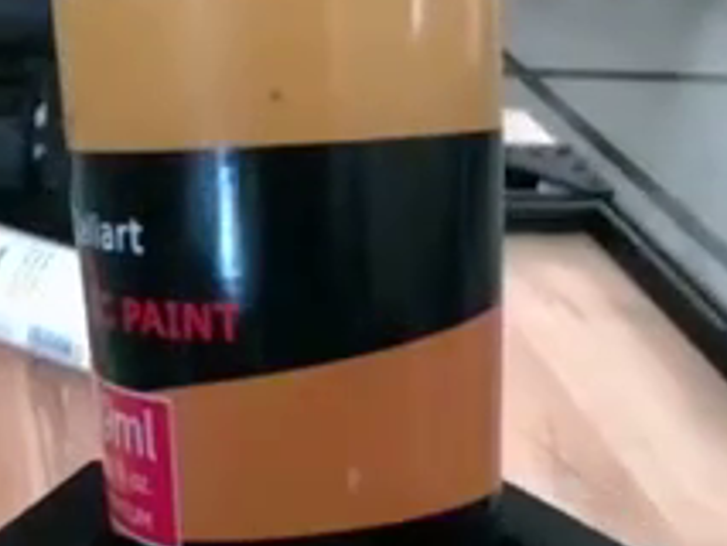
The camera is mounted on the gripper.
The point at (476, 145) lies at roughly 8.4 centimeters from the camera.
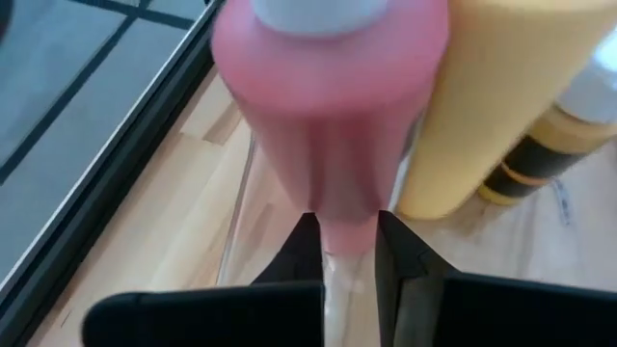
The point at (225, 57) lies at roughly 6.4 centimeters from the camera.
